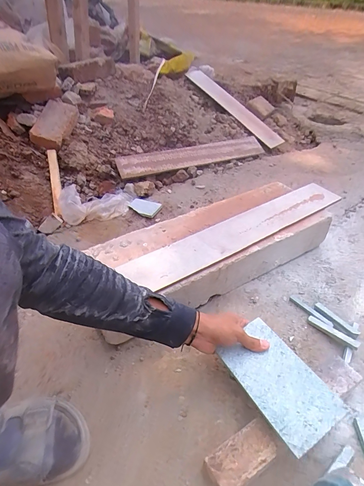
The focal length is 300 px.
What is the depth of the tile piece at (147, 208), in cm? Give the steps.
Edge pixels: (128, 204), (159, 211)
Physical size ~ 9.9 cm
Size in pixels = sqrt((159 - 128)**2 + (211 - 204)**2) = 32 px
Distance = focal length * physical size / size in pixels = 300 * 9.9 / 32 = 92.8 cm
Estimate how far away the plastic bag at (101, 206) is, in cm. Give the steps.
Edge pixels: (58, 200), (129, 209)
Physical size ~ 22.3 cm
Size in pixels = sqrt((129 - 58)**2 + (209 - 200)**2) = 72 px
Distance = focal length * physical size / size in pixels = 300 * 22.3 / 72 = 92.9 cm
